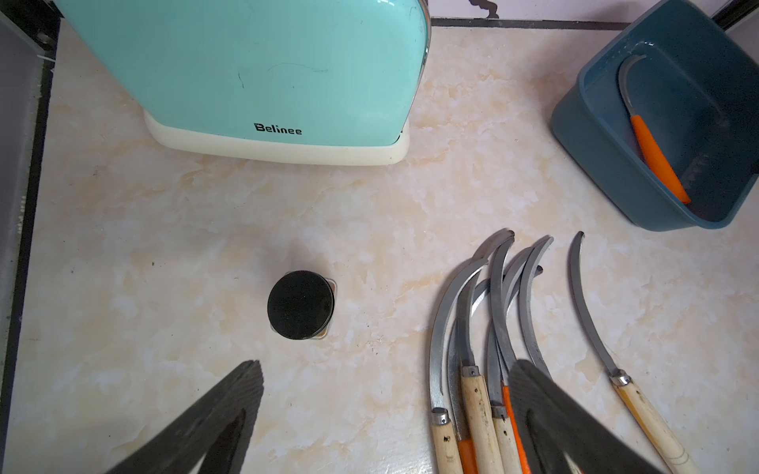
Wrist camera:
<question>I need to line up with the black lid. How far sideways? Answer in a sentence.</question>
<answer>The side offset from the fingertips to the black lid works out to 53 mm left.</answer>
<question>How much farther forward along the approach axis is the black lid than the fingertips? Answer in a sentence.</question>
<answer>Projected onto the approach axis, the distance from the fingertips to the black lid comes to 74 mm.</answer>
